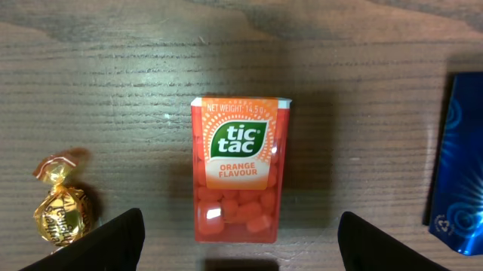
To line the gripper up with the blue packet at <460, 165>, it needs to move 99 millimetres to the right.
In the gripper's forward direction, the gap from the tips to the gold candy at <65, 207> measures 5 millimetres.
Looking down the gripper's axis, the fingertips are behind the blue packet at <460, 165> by 23 millimetres.
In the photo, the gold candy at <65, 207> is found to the left of the gripper.
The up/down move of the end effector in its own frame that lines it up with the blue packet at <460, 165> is 15 millimetres up.
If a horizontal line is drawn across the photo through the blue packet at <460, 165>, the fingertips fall below it.
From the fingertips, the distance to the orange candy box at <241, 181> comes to 18 millimetres.
